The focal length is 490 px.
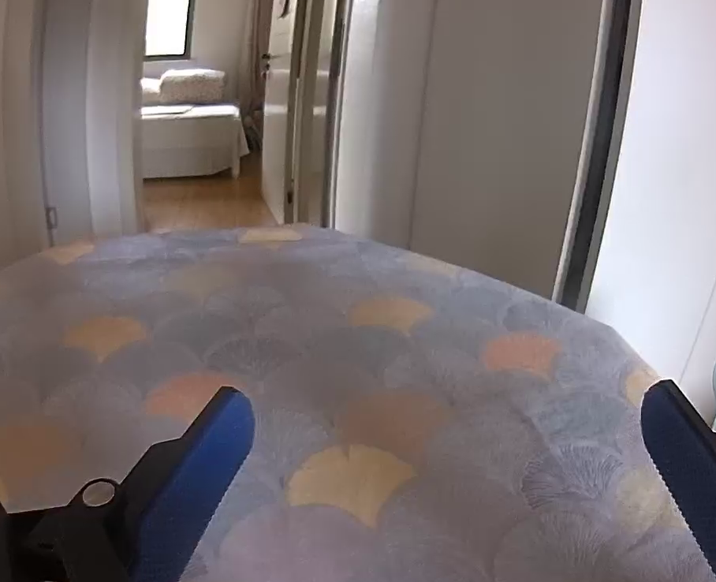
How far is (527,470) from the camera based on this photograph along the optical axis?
20.6 centimetres

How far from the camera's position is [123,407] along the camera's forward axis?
23.2 cm

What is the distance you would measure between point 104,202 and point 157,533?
233.5 cm

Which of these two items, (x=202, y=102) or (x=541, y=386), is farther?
(x=202, y=102)

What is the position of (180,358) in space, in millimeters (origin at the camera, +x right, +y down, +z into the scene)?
(-106, 41, 275)

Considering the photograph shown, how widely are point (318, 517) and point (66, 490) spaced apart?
117 mm

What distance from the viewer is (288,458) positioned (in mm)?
213

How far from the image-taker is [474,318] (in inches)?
12.92

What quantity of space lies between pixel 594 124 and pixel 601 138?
0.019 meters

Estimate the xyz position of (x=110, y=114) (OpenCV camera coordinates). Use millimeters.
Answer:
(-1143, -744, 1877)

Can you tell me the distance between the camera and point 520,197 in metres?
0.670

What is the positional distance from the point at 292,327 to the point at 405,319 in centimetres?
7.6

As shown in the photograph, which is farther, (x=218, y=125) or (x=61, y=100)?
(x=218, y=125)

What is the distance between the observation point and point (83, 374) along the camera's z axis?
250mm

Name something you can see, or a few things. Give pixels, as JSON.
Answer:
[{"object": "doorway", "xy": [213, 65]}]

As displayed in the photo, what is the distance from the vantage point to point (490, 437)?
0.746ft

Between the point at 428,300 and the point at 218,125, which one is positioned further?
the point at 218,125

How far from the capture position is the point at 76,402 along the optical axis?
0.229 meters
